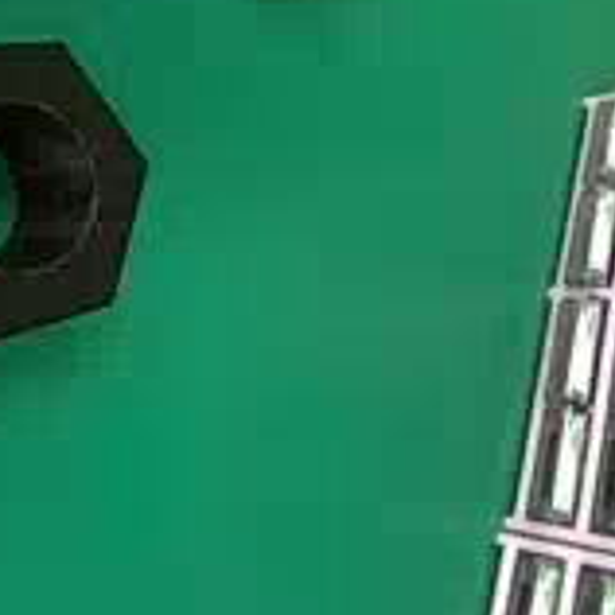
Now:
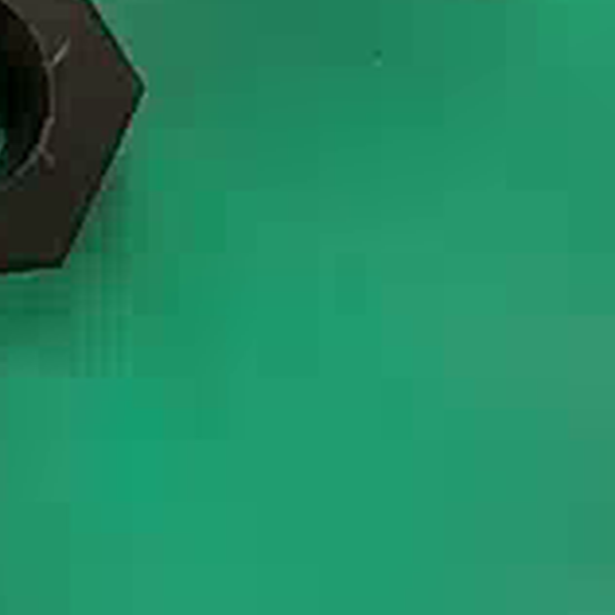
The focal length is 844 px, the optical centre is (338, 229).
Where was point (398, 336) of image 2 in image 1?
[302, 320]
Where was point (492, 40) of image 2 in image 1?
[340, 83]
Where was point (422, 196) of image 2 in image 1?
[306, 210]
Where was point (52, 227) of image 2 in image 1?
[104, 277]
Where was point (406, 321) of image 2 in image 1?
[306, 307]
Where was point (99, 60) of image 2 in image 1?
[119, 149]
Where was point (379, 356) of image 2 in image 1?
[290, 337]
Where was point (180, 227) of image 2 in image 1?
[145, 260]
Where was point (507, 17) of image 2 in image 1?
[349, 63]
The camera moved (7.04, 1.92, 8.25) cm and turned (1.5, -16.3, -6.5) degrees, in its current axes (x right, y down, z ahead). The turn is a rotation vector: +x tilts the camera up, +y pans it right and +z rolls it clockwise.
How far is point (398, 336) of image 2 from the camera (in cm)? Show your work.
Match in image 1: (302, 320)
Lens distortion: small
Corrected for the turn = (302, 320) rotated by (-1.5, 16.3, 6.5) degrees = (534, 354)
Disparity in x = 534 - 398 = 136 px
Pixels from centre = 534 - 338 = 196 px
Depth = (focal length · move right - pixels from centre · move ahead) / disparity = (844 · 7.04 - 196 · 8.25) / 136 = (5941.76 - 1617) / 136 = 4324.76 / 136 = 31.8 cm
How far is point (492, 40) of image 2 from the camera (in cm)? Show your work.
Match in image 1: (340, 83)
Lens distortion: small
Corrected for the turn = (340, 83) rotated by (-1.5, 16.3, 6.5) degrees = (602, 115)
Disparity in x = 602 - 492 = 110 px
Pixels from centre = 602 - 338 = 264 px
Depth = (focal length · move right - pixels from centre · move ahead) / disparity = (844 · 7.04 - 264 · 8.25) / 110 = (5941.76 - 2178) / 110 = 3763.76 / 110 = 34.2 cm
